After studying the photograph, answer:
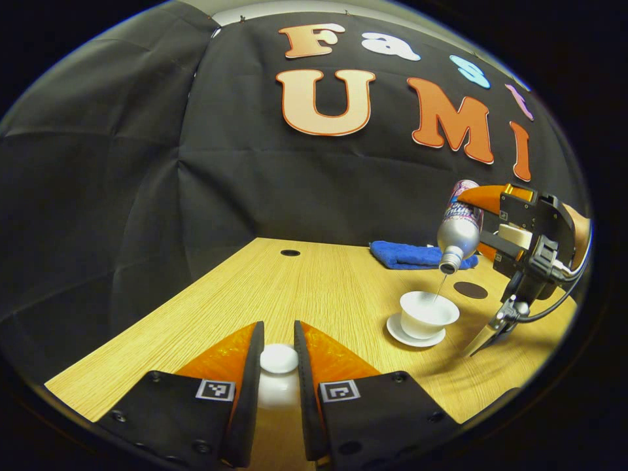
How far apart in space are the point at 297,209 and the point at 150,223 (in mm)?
468

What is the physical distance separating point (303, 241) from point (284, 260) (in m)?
0.186

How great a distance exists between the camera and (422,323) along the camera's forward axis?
199 millimetres

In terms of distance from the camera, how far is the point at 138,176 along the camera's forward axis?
1.336 feet

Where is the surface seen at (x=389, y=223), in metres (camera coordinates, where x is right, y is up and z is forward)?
(0.252, 0.046, 0.663)

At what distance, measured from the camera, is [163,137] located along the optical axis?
0.462 m

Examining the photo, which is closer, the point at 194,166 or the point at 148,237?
the point at 148,237

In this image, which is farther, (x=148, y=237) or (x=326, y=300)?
(x=148, y=237)

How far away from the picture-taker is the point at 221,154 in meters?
0.593

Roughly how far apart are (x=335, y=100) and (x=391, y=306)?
0.675m

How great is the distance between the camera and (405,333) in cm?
23.0

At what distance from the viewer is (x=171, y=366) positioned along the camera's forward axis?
134 millimetres

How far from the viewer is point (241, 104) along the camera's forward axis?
1.845 ft

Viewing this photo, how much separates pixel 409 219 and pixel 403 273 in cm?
25.0

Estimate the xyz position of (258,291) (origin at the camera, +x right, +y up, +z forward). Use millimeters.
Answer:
(-98, -115, 354)

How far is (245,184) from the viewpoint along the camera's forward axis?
637 millimetres

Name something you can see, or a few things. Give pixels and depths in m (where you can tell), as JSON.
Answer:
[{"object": "folded blue cloth", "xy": [412, 255], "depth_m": 0.530}, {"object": "round dark coaster", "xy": [471, 290]}, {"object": "wooden table", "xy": [314, 294], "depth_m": 0.364}, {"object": "white teacup lid", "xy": [279, 359], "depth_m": 0.095}, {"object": "open white teacup", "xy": [429, 313], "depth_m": 0.222}, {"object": "bottle", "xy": [457, 229]}]

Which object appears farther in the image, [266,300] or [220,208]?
[220,208]
